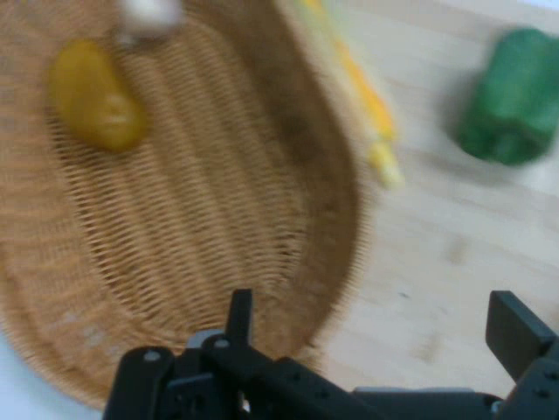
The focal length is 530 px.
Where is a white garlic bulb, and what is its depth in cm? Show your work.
Pixel: (146, 19)
Endpoints: (120, 22), (182, 22)
Size in the image = 182 - 120 = 62 px
Actual size ~ 4.8 cm
Distance = focal length * actual size / size in the image = 530 * 4.8 / 62 = 41.0 cm
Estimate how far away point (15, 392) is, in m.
0.395
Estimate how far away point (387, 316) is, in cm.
37.9
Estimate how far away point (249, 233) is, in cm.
39.9
